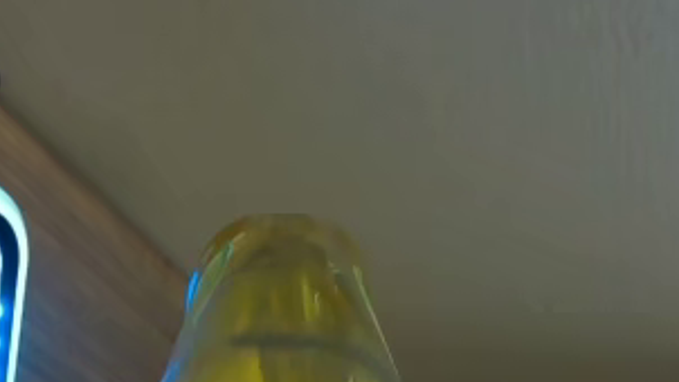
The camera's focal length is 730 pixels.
(1) Camera-wise, the point at (239, 59) or the point at (277, 156), which is closer? Reply in plain English.
Solution: It's the point at (239, 59).
(2) I'm wondering how far the point at (605, 223) is from the point at (239, 59). Answer in centimeters. Reply in plain English.
Solution: Close to 20.7 cm.
(3) How far is the point at (180, 16) from where the picture was taken, in centimeters? Reply in plain English.
Solution: The depth is 28.2 cm.
(4) From the camera, how far is the point at (605, 223), in centimeters? Reply in plain English.
Solution: I'd estimate 38.3 cm.
(5) How far away from the viewer does the point at (223, 180) sit, in centimeters? Reply in plain English.
Solution: Maybe 36.9 cm.
(6) At what distance from the camera does the point at (354, 30) appear, in centimeters? Reply in plain English.
Solution: Depth: 28.5 cm.
